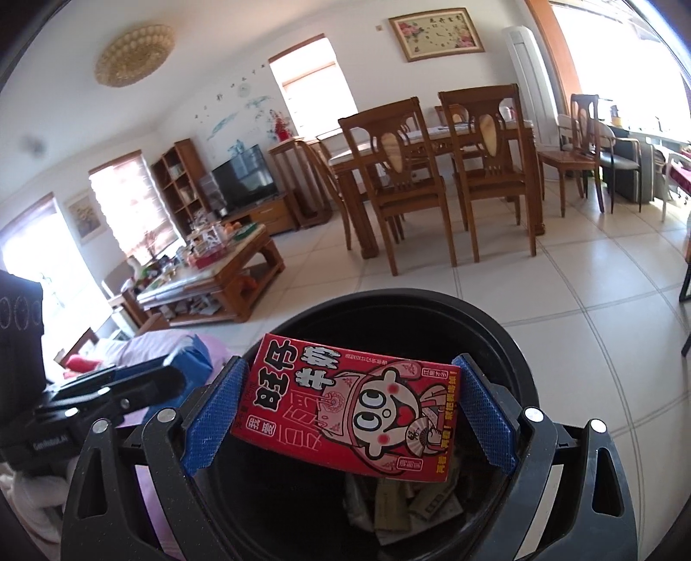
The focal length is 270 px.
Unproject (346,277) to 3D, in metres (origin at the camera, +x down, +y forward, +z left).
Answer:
(-0.088, 1.867, 0.001)

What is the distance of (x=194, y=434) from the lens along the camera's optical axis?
60mm

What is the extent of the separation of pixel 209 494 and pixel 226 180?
12.839 ft

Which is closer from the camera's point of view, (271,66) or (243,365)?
(243,365)

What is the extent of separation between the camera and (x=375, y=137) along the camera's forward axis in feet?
3.906

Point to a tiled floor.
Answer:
(583, 345)

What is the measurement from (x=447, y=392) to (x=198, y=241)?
104.84 inches

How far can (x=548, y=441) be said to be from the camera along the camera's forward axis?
0.173 feet

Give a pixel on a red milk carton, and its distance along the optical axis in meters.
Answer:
(346,410), 0.090 meters

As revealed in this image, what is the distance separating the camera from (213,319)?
191.3 centimetres

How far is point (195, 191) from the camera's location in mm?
3374

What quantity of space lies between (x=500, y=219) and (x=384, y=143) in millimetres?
1177

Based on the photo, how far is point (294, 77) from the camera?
2552 mm

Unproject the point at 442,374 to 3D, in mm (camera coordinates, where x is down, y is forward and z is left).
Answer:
(33, 96, -37)

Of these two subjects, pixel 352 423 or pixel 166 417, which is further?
pixel 352 423

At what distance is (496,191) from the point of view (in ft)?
4.097

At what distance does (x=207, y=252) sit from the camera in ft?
6.163

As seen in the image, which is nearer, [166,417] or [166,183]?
[166,417]

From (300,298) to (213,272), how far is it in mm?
630
